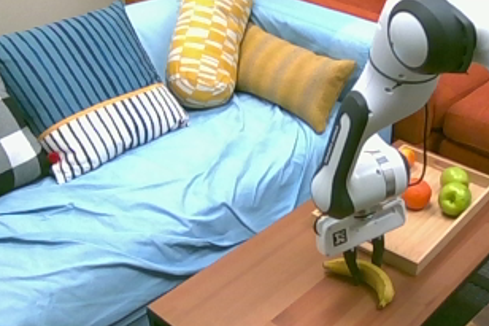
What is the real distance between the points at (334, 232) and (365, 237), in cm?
8.0
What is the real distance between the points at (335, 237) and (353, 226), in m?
0.044
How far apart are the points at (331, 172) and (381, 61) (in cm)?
21.7
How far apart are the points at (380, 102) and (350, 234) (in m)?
0.371
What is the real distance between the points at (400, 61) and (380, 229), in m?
0.466
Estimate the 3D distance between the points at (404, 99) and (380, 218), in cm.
38.5
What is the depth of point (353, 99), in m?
0.952
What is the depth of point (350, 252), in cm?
125.7
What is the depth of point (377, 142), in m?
1.122
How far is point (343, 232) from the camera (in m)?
1.226
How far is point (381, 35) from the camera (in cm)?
89.8
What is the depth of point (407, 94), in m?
0.919
